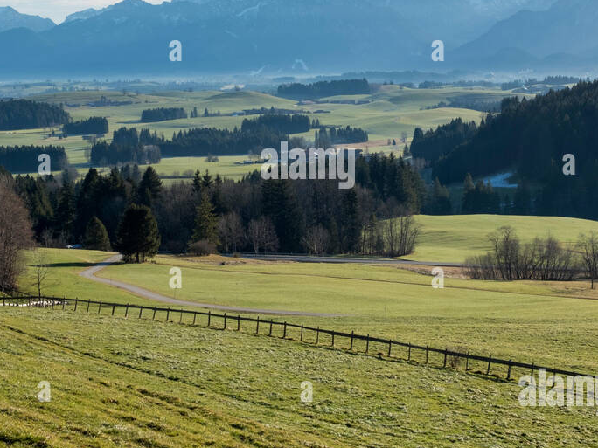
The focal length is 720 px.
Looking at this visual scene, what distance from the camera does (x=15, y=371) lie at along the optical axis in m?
27.9

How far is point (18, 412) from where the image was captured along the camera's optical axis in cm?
2156

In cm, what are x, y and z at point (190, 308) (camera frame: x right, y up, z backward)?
(-917, -715, -6141)

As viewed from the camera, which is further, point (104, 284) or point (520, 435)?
point (104, 284)

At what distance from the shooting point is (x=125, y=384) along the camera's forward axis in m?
30.4

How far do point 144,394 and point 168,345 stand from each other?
45.2ft

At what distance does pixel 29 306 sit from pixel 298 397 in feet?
108

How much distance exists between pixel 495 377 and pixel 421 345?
697cm

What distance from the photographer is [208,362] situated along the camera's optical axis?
3882cm

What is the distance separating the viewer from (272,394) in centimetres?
3328

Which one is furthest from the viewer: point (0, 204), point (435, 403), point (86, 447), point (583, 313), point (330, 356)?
point (0, 204)

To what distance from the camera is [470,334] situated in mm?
51563

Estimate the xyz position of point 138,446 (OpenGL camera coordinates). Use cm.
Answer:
(-457, -636, -2089)

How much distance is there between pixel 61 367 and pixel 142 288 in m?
42.4

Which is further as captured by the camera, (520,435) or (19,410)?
(520,435)

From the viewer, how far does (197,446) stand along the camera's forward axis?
21.9 m

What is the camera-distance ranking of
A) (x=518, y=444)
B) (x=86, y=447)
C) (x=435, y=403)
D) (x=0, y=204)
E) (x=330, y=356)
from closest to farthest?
(x=86, y=447), (x=518, y=444), (x=435, y=403), (x=330, y=356), (x=0, y=204)

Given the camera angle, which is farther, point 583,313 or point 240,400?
point 583,313

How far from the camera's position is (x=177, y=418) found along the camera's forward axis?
2539cm

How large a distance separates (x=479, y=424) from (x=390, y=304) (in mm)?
37628

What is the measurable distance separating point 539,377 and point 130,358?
2150 cm

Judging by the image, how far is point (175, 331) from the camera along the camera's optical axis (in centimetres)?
4833

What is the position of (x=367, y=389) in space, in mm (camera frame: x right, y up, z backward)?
(3381, -8154, -35737)
